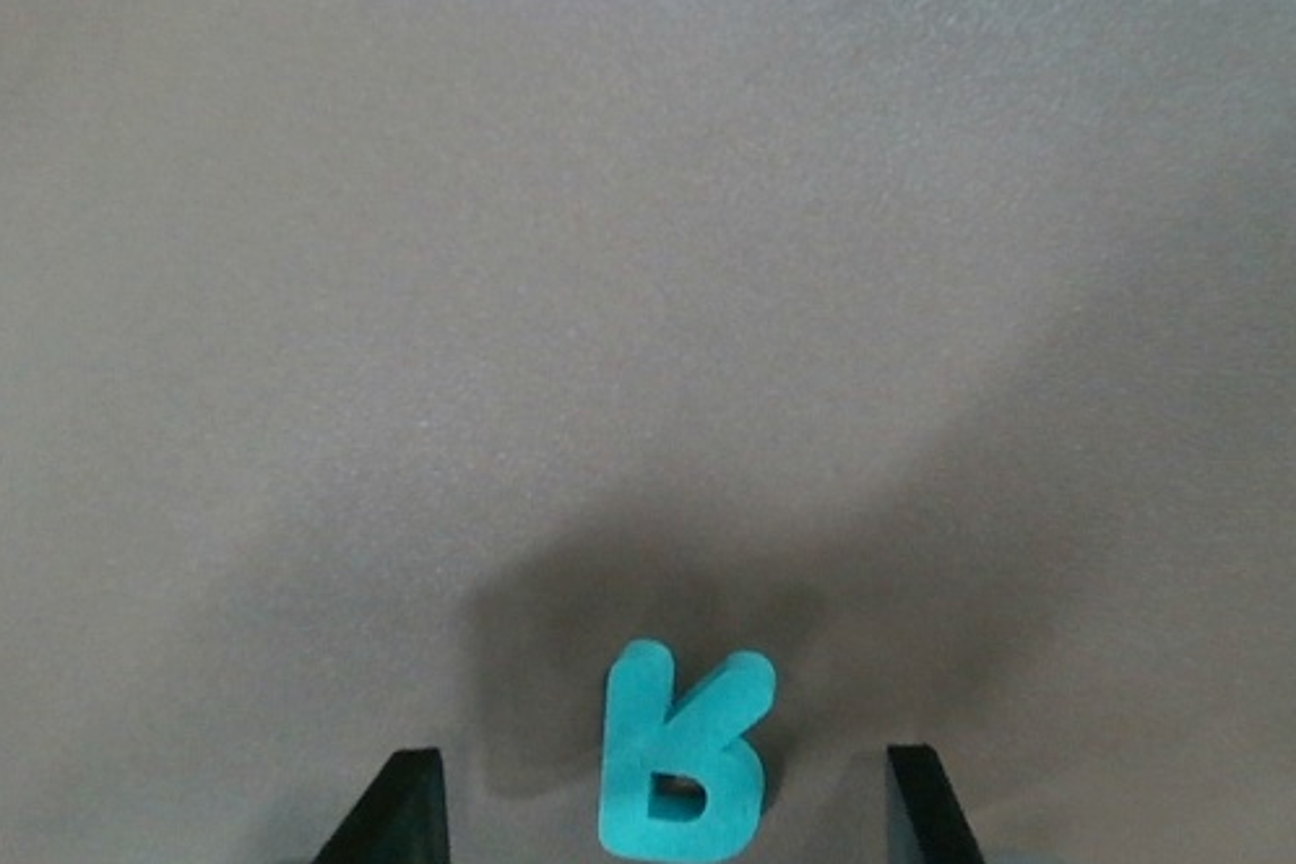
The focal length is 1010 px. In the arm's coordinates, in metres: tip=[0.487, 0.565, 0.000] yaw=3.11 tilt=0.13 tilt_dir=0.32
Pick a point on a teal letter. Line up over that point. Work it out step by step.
Teal letter: pixel (659, 740)
Where the gripper would land: (665, 779)
Offset right in the image ≈ 0.001 m
Offset up in the image ≈ 0.010 m
Image right, in the arm's axes = (cos(yaw), sin(yaw)) = (cos(3.11), sin(3.11)) = (-1.000, 0.032)
Image up, in the arm's axes = (-sin(yaw), cos(yaw)) = (-0.032, -1.000)
Move = offset right · image right + offset up · image up = 0.001 · (-1.000, 0.032) + 0.010 · (-0.032, -1.000) = (-0.001, -0.010) m
Goal = tip + move = (0.487, 0.565) + (-0.001, -0.010) = (0.486, 0.555) m
Distance to move = √((-0.001)² + (-0.010)²) = 0.010 m
Lined up to begin with (within 0.02 m)? 0.010 < 0.02, so yes
